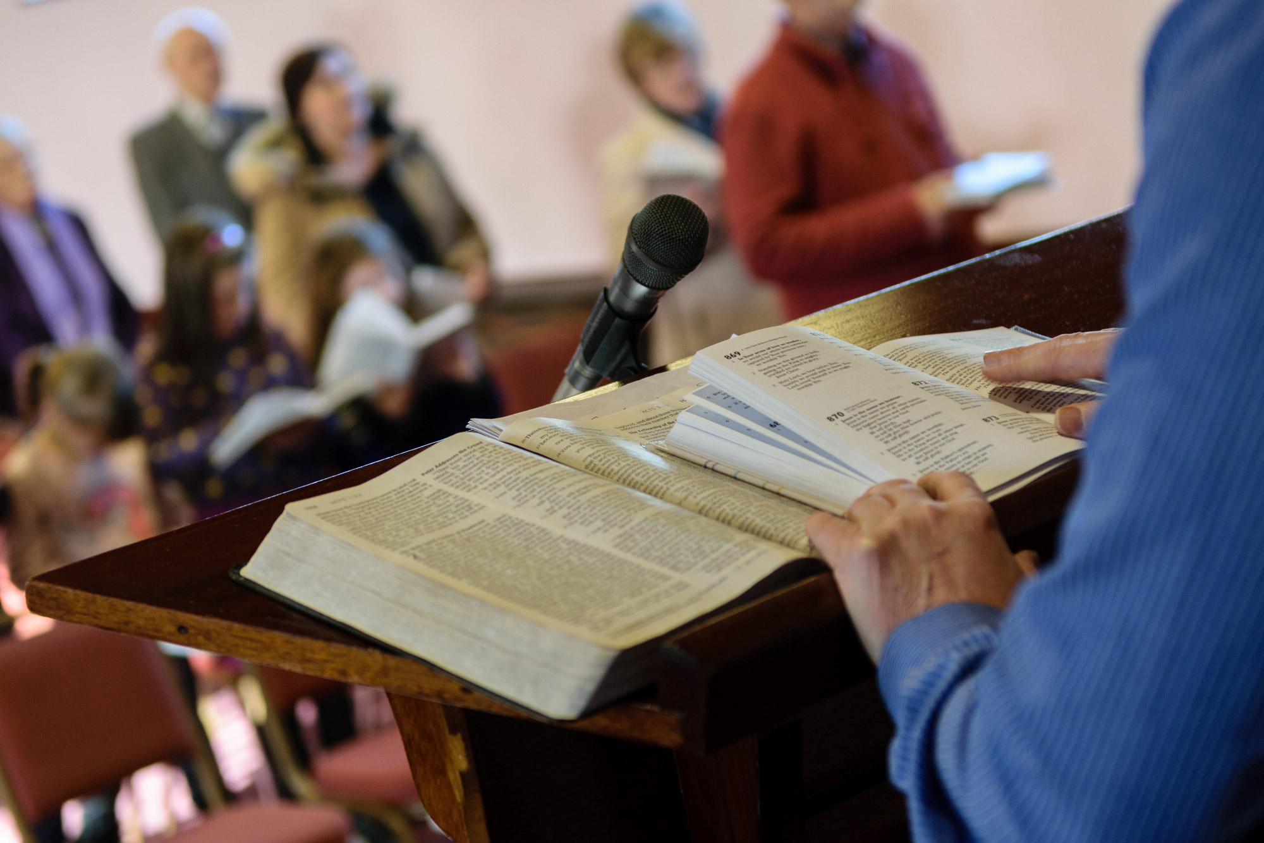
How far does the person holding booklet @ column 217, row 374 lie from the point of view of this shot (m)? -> approximately 3.923 metres
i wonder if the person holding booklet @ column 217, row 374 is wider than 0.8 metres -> no
